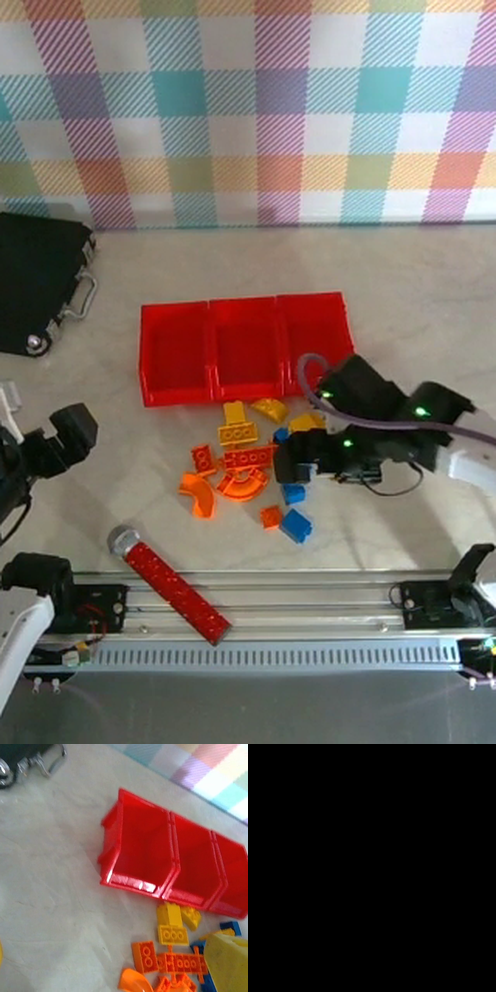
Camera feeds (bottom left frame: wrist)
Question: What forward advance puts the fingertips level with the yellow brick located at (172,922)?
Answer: 21.8cm

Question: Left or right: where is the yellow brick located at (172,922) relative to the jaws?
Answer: Right

